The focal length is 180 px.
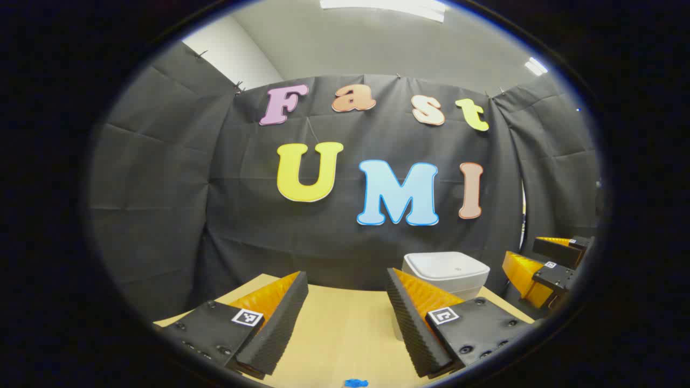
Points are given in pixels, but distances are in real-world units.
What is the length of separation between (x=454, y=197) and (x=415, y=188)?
0.249 metres

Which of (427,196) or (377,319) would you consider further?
(427,196)

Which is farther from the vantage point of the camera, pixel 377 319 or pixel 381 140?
pixel 381 140

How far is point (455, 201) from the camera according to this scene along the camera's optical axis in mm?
797

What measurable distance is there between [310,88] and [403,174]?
3.081 feet

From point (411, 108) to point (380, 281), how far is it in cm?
117.0

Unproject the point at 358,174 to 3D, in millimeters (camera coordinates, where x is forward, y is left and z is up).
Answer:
(853, -73, 145)

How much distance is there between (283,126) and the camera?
91.9 centimetres

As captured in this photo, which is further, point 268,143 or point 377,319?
point 268,143

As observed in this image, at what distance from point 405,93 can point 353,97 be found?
14.23 inches

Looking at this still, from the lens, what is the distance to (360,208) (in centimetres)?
83.2

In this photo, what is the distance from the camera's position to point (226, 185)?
0.894 m

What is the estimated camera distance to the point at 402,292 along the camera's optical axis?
0.101 m

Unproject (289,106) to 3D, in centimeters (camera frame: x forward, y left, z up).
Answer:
(95.1, 36.6, 70.5)

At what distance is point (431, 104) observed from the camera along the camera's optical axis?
2.943 feet

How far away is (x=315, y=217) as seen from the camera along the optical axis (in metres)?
0.843

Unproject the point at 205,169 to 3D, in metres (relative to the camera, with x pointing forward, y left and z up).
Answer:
(0.895, 0.961, 0.243)

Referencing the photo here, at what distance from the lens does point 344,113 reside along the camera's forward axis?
0.901 m

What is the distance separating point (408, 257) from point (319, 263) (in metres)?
0.473

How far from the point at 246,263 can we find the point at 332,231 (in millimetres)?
604

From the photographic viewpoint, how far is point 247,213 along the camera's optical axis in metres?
0.878
